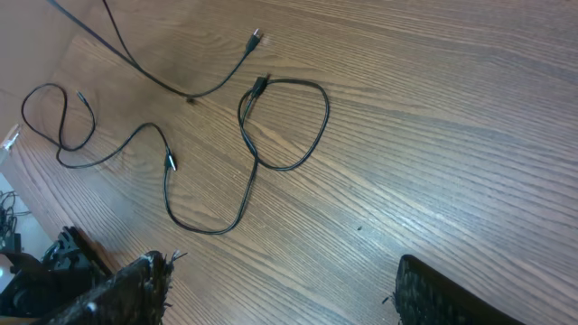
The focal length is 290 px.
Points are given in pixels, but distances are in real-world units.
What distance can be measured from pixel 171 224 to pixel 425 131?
0.429m

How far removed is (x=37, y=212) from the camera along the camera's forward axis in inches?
26.42

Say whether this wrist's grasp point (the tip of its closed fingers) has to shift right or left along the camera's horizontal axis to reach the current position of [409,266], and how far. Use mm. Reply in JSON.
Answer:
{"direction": "right", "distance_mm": 36}

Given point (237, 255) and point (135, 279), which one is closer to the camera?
point (135, 279)

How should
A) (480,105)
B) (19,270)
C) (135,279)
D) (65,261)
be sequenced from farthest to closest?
(65,261) > (19,270) > (480,105) > (135,279)

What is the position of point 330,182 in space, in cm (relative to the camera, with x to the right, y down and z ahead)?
(6.2, 3.0, 41.3)

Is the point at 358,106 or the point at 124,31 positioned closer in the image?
the point at 358,106

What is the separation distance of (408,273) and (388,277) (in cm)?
30.5

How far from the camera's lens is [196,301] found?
1.487 feet

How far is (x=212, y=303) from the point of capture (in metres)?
0.441

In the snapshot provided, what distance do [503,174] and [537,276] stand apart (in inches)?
4.33

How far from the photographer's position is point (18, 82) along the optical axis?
0.761 metres

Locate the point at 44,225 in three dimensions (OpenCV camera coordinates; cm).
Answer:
(-54.2, 14.3, 65.0)

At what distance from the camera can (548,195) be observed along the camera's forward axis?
1.029ft

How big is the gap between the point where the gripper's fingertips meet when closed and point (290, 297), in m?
0.338

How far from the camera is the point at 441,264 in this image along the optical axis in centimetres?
33.8

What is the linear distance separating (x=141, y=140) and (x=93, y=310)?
0.592 metres

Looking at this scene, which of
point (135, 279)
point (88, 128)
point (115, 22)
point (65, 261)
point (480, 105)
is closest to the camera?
point (135, 279)

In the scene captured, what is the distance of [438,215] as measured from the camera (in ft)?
1.151

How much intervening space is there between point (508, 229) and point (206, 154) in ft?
1.446

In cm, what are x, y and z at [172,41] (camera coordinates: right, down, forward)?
(-24.7, -25.6, 62.7)

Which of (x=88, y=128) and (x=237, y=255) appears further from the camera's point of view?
(x=88, y=128)

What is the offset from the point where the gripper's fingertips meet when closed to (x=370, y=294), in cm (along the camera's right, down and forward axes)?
(10.4, 13.0, 26.5)

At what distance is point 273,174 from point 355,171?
0.125 meters

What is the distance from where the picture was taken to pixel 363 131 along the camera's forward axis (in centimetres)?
41.2

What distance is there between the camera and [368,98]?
0.422 m

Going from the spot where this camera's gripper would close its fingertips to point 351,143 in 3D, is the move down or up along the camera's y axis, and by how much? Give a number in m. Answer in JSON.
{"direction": "up", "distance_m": 0.061}
